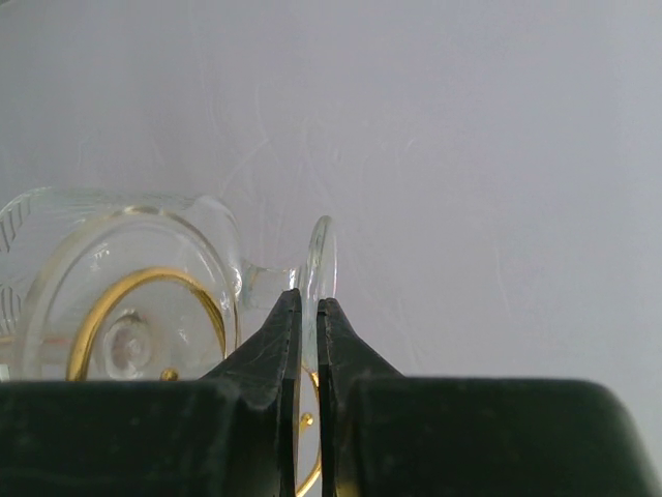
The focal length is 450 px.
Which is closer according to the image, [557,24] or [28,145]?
[557,24]

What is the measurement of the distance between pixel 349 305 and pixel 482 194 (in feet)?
0.387

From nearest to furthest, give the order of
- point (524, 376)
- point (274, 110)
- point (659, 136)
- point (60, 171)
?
point (659, 136) → point (524, 376) → point (274, 110) → point (60, 171)

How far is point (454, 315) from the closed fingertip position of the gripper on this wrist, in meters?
0.176

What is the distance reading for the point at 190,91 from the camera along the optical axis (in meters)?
0.336

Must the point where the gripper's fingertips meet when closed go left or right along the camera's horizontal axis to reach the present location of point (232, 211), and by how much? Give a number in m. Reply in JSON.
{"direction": "left", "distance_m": 0.068}

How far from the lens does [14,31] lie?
37.3 cm

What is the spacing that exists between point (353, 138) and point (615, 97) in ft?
0.507

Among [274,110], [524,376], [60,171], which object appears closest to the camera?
[524,376]

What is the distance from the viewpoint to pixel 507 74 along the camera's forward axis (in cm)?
27.0

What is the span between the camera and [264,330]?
0.345 feet

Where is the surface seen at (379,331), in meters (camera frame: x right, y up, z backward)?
(0.034, -0.059, -0.317)

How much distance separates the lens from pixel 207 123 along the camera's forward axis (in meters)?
0.335

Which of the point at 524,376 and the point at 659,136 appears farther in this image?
the point at 524,376

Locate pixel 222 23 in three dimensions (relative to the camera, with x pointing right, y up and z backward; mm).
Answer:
(-79, 163, -321)

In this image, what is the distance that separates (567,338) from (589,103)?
140 mm

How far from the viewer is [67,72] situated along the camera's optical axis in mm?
364

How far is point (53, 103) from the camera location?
1.219ft

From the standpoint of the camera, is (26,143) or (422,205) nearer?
(422,205)

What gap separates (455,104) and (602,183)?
0.320 ft

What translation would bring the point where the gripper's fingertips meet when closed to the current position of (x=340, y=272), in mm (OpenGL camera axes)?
(14, 0, -171)

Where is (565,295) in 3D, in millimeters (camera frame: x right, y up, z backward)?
(143, -29, -276)

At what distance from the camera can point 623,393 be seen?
0.273 metres

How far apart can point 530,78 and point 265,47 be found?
0.578 ft

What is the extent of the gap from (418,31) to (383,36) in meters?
0.022

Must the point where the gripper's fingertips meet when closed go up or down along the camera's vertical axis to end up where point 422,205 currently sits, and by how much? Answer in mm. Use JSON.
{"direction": "up", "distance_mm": 46}

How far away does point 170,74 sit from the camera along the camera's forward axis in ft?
1.111
